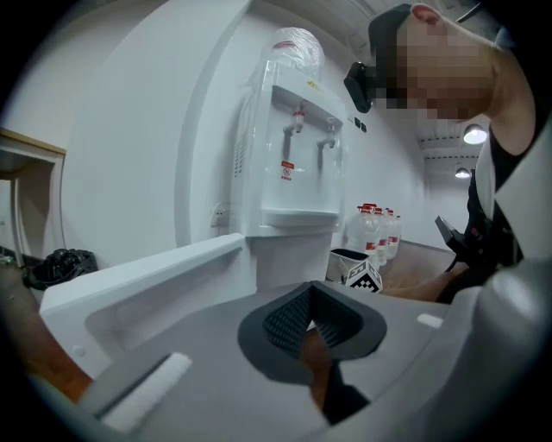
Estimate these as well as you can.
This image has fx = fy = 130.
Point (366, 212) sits 90.1 cm from the camera.
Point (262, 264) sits 33.1 cm from the camera.
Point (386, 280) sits 71.1 cm from the camera.
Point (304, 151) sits 32.0 cm from the camera.
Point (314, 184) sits 34.8 cm from the camera.
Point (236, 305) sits 6.7 cm from the camera.
